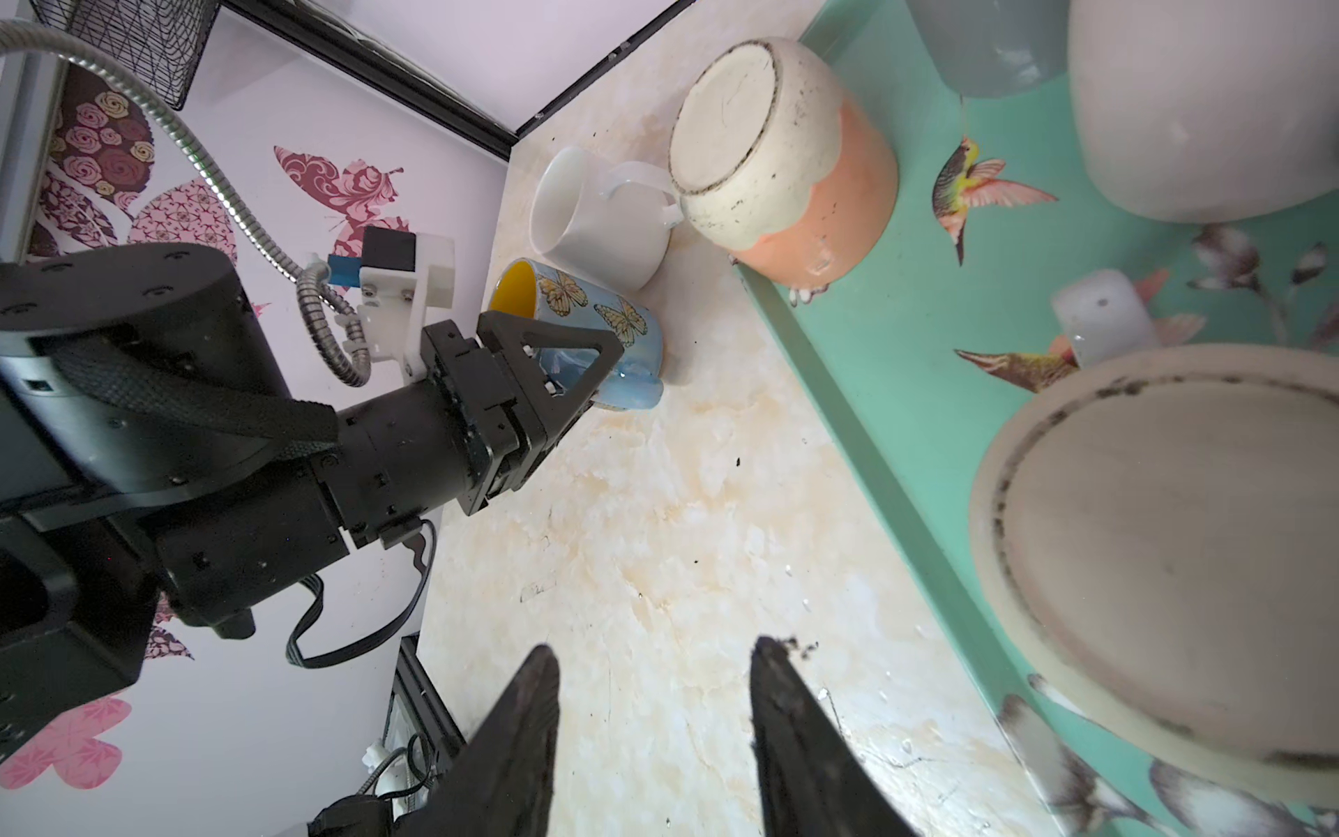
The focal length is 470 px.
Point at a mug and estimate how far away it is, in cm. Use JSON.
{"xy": [602, 216], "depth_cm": 34.1}
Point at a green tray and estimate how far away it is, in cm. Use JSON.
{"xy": [913, 411], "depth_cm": 22.3}
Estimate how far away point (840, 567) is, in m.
0.241
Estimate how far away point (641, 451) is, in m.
0.371
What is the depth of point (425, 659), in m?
0.629
